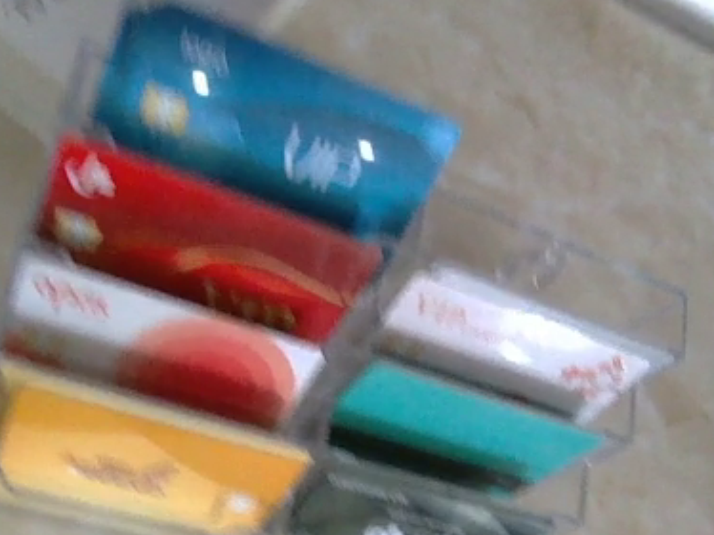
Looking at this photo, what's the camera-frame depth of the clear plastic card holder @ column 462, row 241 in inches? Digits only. 13.5
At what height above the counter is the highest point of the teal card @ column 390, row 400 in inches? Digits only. 2.9
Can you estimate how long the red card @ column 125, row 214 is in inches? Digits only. 3.4
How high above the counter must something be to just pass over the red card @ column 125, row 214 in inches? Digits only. 3.6
